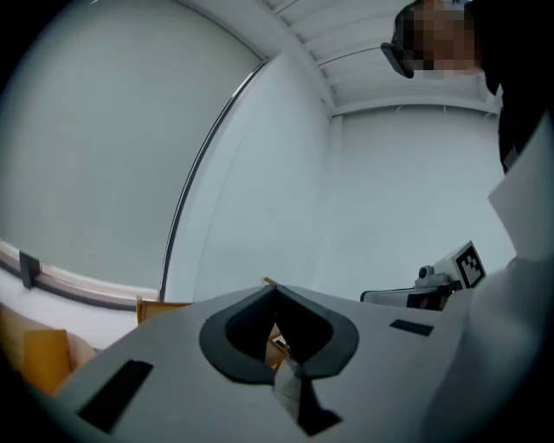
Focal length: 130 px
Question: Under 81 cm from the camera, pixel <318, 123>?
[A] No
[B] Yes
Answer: A

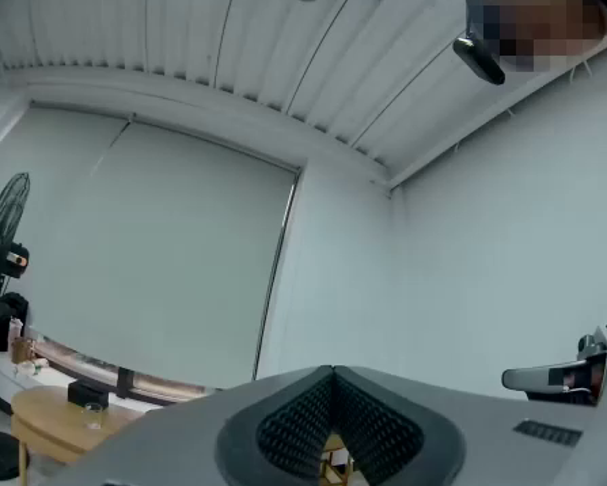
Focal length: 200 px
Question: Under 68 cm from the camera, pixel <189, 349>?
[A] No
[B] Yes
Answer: A

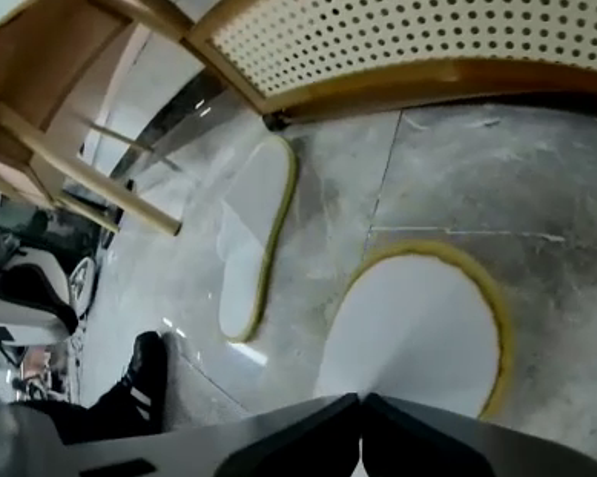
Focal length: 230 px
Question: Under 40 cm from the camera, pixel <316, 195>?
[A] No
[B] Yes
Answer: B

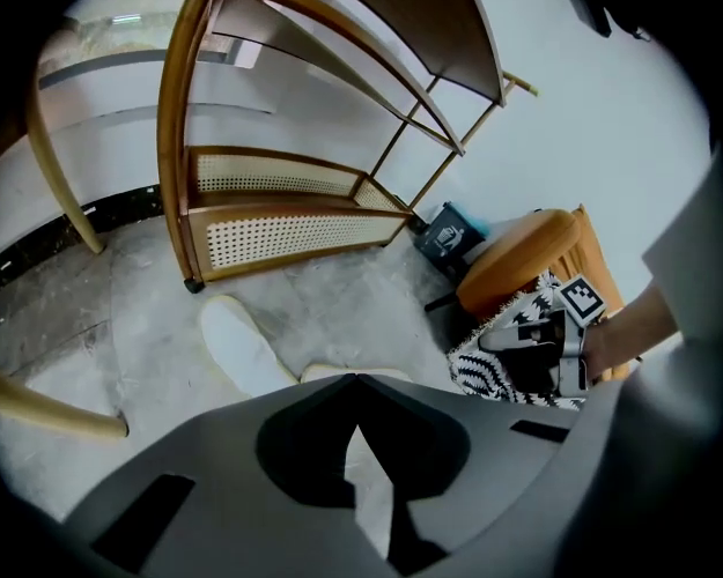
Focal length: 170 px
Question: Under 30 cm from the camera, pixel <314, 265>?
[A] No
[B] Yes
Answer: A

